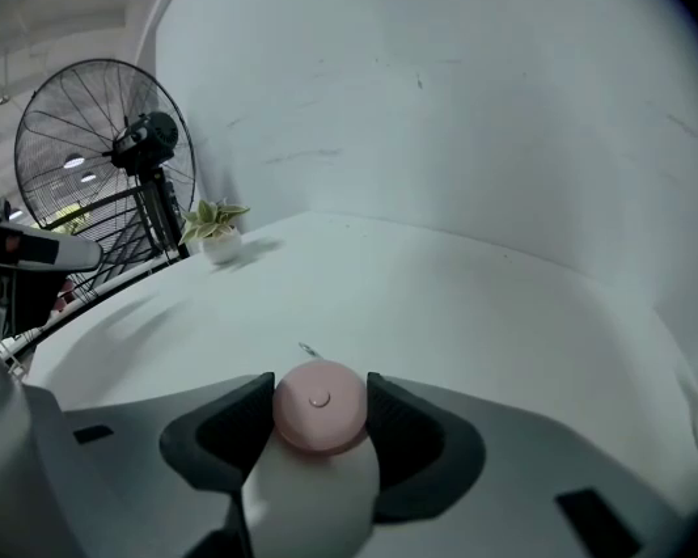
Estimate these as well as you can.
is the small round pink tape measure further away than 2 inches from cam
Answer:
yes
